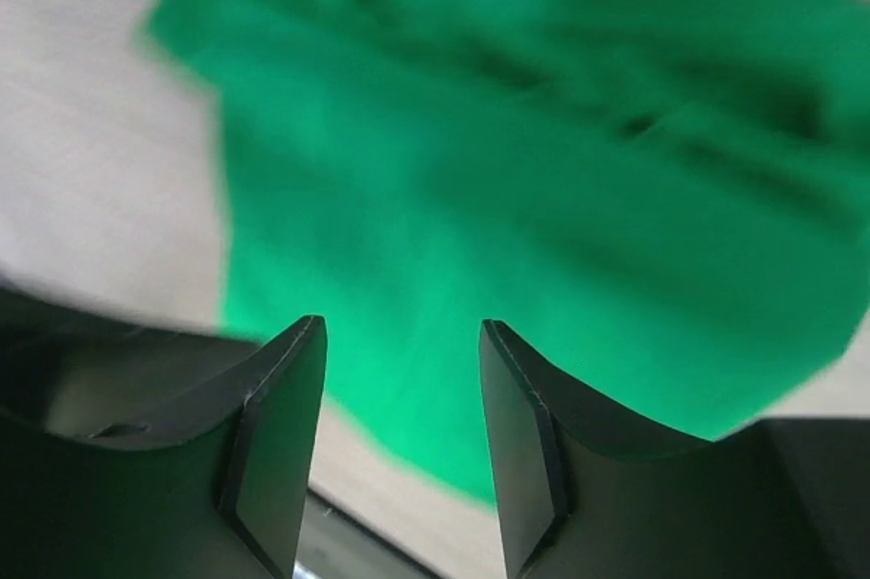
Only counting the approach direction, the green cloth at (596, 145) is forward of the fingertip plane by 45 mm.
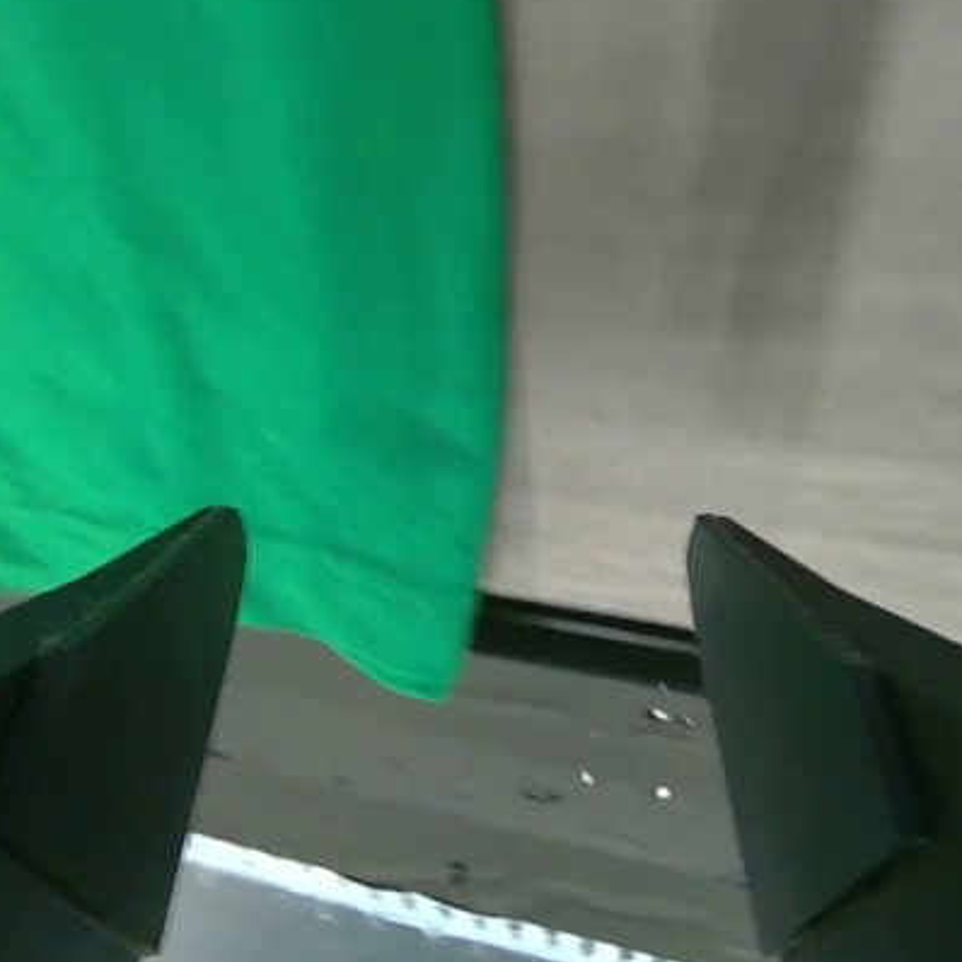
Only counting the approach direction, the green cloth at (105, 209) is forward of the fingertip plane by 63 mm.
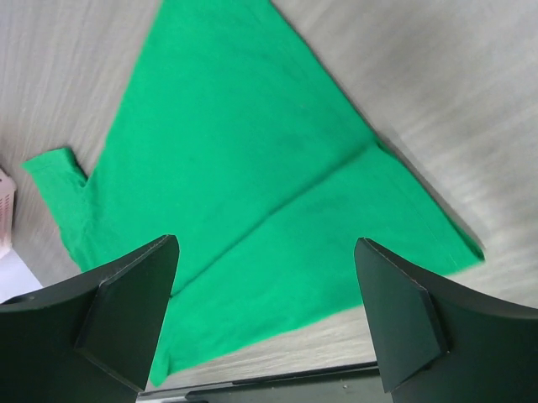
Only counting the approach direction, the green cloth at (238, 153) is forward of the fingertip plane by 151 mm.
